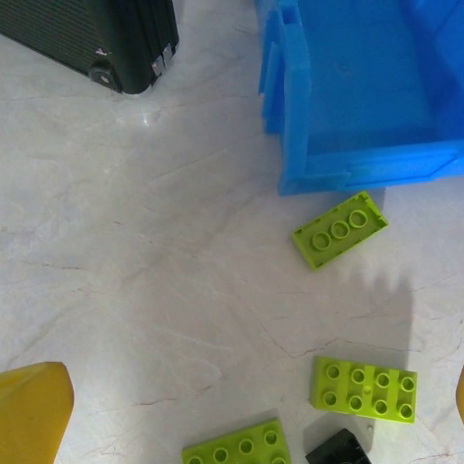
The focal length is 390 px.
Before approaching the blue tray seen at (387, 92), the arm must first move 104 mm to the right and 41 mm up.
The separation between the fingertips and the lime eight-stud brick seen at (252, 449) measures 168 mm.
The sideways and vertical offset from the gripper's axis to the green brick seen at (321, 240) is 43 mm to the right and 50 mm down.
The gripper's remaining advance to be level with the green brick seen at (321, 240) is 178 mm.
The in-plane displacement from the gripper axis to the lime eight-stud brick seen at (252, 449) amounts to 6 mm to the left and 145 mm down.
